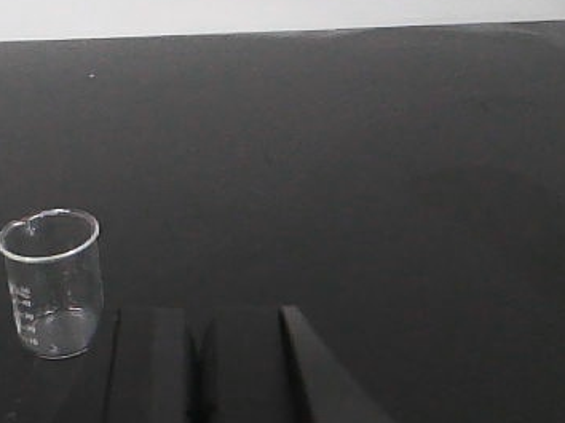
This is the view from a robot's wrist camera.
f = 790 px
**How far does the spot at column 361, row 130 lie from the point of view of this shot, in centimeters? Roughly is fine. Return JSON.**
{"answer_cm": 62}

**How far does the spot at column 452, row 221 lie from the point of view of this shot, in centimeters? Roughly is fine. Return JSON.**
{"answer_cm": 50}

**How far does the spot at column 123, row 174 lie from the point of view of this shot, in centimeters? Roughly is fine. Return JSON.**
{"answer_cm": 55}

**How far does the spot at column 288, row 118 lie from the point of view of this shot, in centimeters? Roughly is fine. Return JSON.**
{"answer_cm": 64}

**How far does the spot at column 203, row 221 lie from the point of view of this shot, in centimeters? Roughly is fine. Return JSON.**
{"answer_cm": 49}

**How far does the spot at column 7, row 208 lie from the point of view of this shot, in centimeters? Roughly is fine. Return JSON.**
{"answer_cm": 51}

